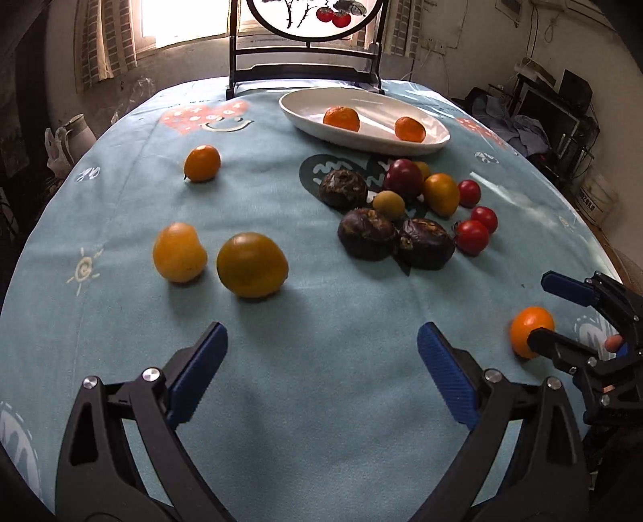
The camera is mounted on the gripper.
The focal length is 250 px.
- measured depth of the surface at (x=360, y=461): 8.8 cm
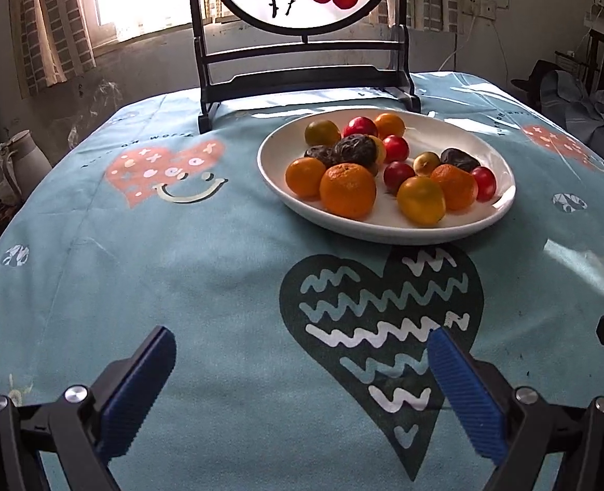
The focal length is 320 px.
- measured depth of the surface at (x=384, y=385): 16.4 cm
